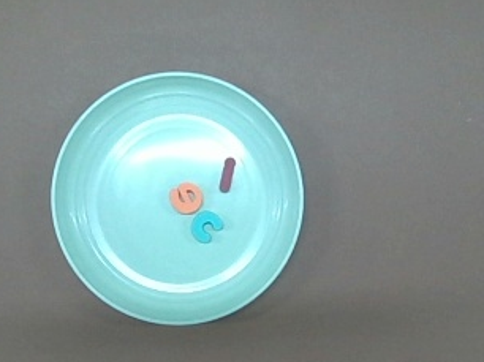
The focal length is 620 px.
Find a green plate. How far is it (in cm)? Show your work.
Location: (94, 263)
Edges: (51, 199), (304, 199)
Size in pixels = 304 − 51 = 253 px
Physical size ≈ 19.8 cm
Distance from the camera = focal length × physical size / size in pixels = 620 × 19.8 / 253 = 48.5 cm
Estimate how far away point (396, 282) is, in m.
0.511
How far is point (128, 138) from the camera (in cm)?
49.3
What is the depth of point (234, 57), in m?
0.494
